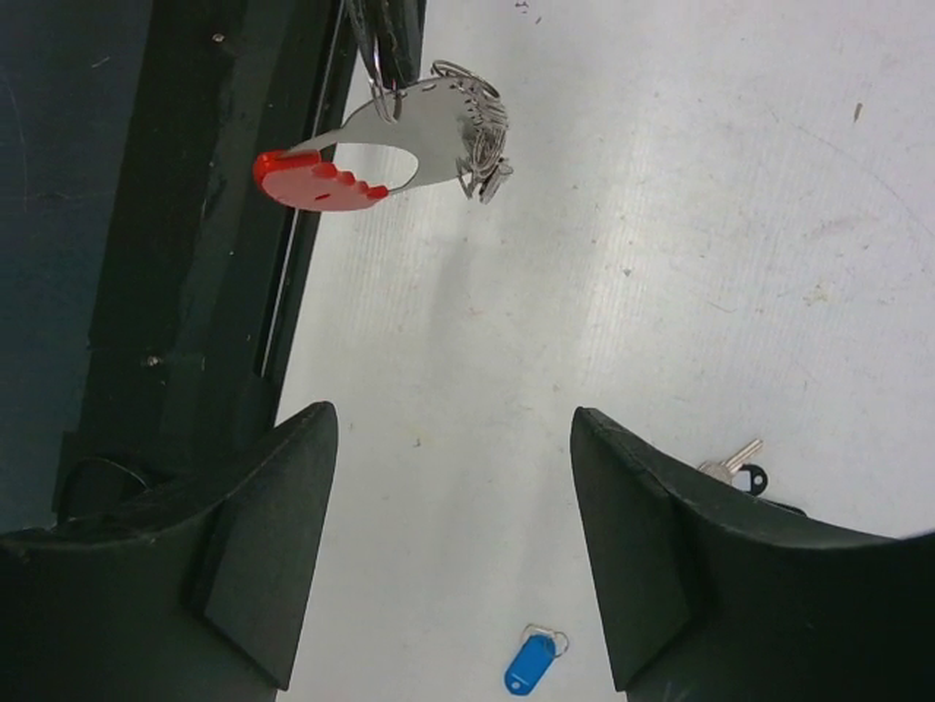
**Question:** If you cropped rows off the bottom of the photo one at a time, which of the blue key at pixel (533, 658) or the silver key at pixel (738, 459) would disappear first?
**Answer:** the blue key

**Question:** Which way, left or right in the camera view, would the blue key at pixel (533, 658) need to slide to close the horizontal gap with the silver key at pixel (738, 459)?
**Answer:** right

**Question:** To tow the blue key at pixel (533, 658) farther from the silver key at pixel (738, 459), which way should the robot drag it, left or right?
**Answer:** left

